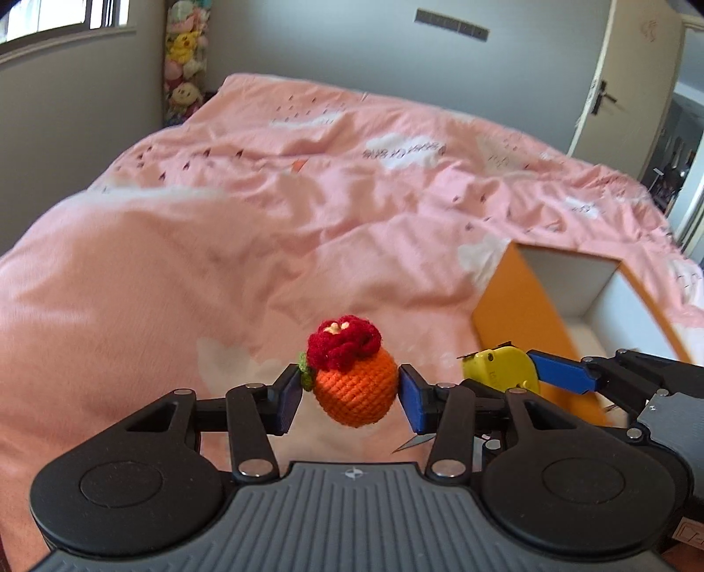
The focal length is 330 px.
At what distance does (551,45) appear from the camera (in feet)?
4.164

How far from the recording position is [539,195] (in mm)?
700

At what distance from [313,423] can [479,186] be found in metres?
0.526

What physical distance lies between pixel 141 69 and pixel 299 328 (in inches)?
73.23

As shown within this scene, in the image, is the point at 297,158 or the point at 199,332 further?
the point at 297,158

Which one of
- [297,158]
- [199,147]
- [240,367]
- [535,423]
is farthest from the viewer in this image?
[297,158]

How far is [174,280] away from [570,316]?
48.8 centimetres

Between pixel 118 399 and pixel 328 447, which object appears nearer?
pixel 118 399

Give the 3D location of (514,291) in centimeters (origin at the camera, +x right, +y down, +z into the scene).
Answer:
(15.5, -0.2, 29.1)

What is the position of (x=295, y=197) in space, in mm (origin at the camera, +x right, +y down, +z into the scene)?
(-76, -125, 410)

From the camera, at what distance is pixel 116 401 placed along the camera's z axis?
12.8cm

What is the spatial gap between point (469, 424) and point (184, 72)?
209.2 cm

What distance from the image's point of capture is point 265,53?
147.8cm

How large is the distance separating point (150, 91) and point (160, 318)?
1925 millimetres

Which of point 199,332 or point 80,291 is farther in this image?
point 199,332

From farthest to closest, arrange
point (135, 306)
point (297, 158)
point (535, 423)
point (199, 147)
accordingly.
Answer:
point (297, 158)
point (199, 147)
point (135, 306)
point (535, 423)

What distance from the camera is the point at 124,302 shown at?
0.163 m

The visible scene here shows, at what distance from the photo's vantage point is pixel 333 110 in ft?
2.809

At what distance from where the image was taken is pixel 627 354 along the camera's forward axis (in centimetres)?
14.5

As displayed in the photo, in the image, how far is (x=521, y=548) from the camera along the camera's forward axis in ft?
0.120

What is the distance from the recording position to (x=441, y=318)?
346mm

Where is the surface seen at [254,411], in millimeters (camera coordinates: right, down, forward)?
(-29, 34, 87)

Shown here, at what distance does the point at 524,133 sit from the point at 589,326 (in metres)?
1.839
